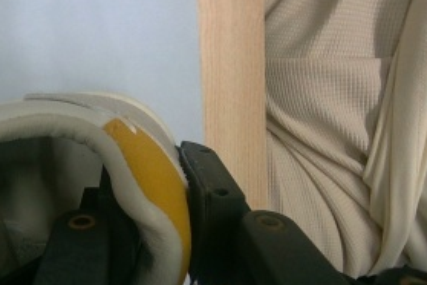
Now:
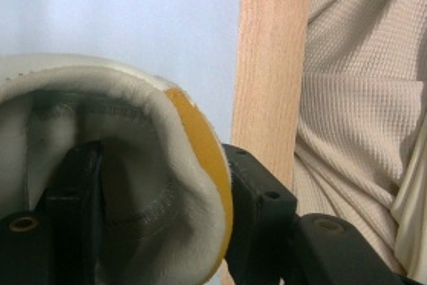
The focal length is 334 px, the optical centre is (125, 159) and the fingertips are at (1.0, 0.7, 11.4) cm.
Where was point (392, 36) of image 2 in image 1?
[349, 18]
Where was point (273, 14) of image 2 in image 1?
[231, 11]
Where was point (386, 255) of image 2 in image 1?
[363, 217]
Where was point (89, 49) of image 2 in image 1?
[59, 73]
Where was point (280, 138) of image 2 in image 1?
[251, 123]
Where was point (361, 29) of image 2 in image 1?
[321, 14]
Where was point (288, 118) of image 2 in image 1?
[257, 104]
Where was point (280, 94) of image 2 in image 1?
[247, 83]
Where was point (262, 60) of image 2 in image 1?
[226, 54]
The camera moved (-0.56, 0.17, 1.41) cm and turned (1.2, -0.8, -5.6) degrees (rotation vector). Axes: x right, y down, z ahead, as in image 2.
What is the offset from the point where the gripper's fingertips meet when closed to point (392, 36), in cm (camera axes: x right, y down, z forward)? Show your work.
Match in image 1: (349, 18)
Lens distortion: small
With the camera's turn undone = (349, 18) rotated by (-1.2, 0.8, 5.6) degrees = (366, 48)
Shift in x = 366 - 392 = -26 px
Pixels from centre = 366 - 125 = 241 px
Depth = (focal length * move right - pixels from centre * move ahead) / shift = (334 * (-0.56) - 241 * 1.41) / (-26) = (-187.04 - 339.81) / (-26) = -526.85 / (-26) = 20.3 cm
Right of the camera ≈ 16.4 cm
Down from the camera ≈ -7.6 cm
Offset = (right, down, depth) - fingertips = (16.4, -7.6, 20.3) - (1.0, 0.7, 11.4) = (15.4, -8.3, 8.9) cm
Would closing now pinch that exact spot? no
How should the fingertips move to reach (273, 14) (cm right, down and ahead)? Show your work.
Match in image 1: (231, 11)
Lens distortion: small
With the camera's turn undone = (231, 11) rotated by (-1.2, 0.8, 5.6) degrees = (249, 30)
Shift in x = 249 - 273 = -24 px
Pixels from centre = 249 - 125 = 124 px
Depth = (focal length * move right - pixels from centre * move ahead) / shift = (334 * (-0.56) - 124 * 1.41) / (-24) = (-187.04 - 174.84) / (-24) = -361.88 / (-24) = 15.1 cm
Right of the camera = (x - centre x) * depth / focal length = (273 - 125) * 15.1 / 334 = 6.7 cm
Down from the camera = (y - centre y) * depth / focal length = (14 - 159) * 15.1 / 334 = -6.6 cm
Offset = (right, down, depth) - fingertips = (6.7, -6.6, 15.1) - (1.0, 0.7, 11.4) = (5.7, -7.3, 3.7) cm
Would closing now pinch that exact spot? no
